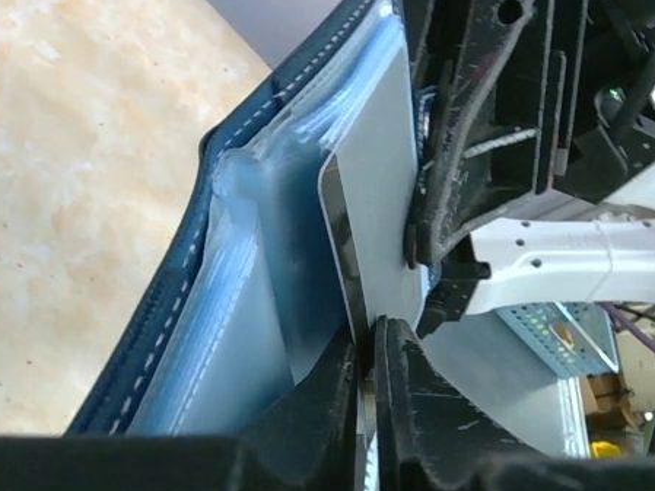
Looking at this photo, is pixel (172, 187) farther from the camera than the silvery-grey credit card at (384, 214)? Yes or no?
yes
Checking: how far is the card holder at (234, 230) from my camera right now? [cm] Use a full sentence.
The card holder at (234, 230) lies at roughly 10.3 cm from the camera.
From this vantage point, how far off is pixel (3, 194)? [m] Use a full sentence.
From the viewpoint of this photo, pixel (3, 194) is 0.373 m away.
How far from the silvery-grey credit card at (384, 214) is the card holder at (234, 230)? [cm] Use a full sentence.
The actual distance between the card holder at (234, 230) and the silvery-grey credit card at (384, 214) is close to 5.1 cm.
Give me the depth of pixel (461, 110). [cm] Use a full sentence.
Relative to the camera, pixel (461, 110) sits at a depth of 17.7 cm.
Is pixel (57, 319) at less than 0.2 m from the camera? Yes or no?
no
